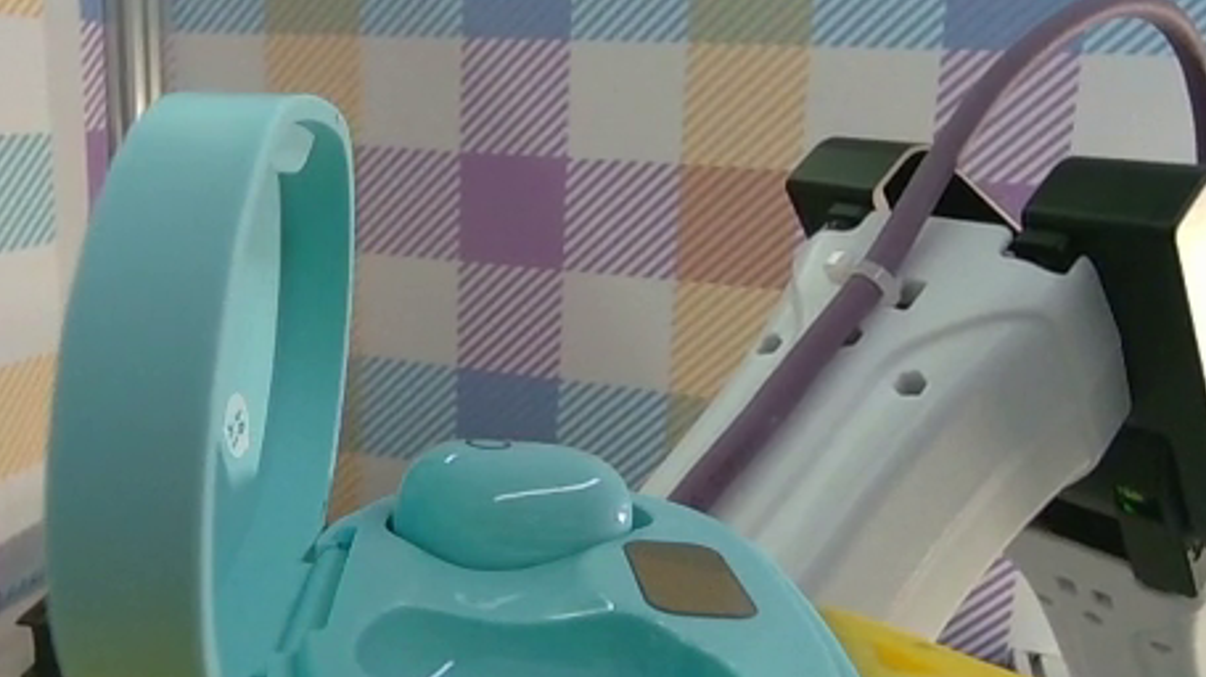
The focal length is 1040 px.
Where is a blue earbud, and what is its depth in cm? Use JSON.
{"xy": [485, 506], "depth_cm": 8.5}
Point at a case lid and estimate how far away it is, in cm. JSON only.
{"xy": [204, 342], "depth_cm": 5.5}
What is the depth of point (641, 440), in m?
0.818
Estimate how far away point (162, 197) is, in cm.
5.7
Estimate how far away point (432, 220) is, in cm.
84.0
